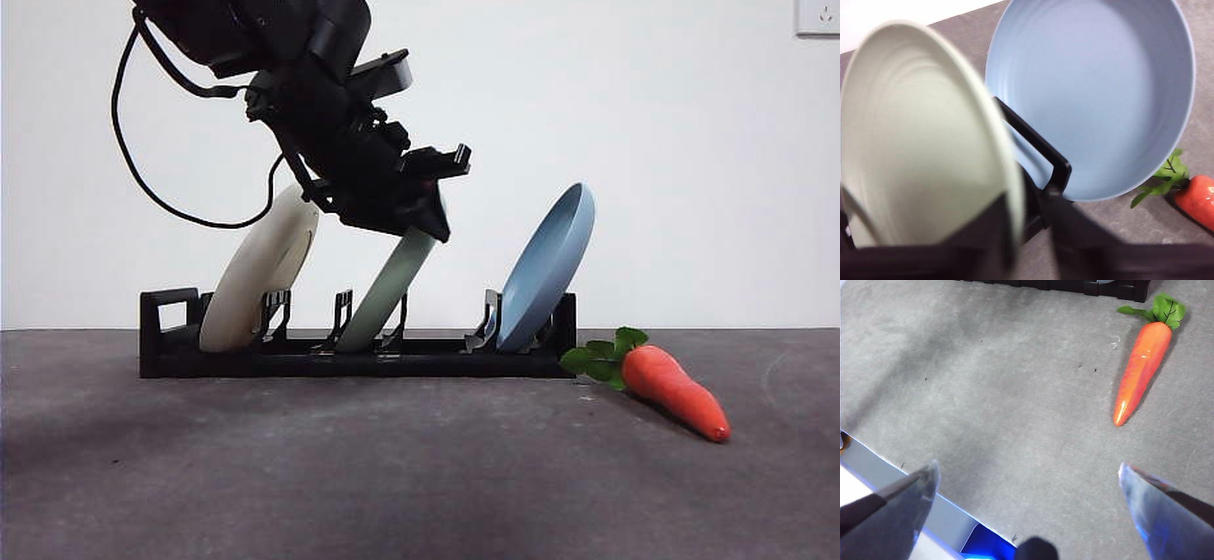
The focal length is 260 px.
L/R of the carrot seen at column 1141, row 367 w.r.t. gripper = right
vertical aim offset for the carrot seen at column 1141, row 367, gripper frame = 0.6in up
the carrot seen at column 1141, row 367 ahead of fingertips along the gripper's pointing direction = 8.2in
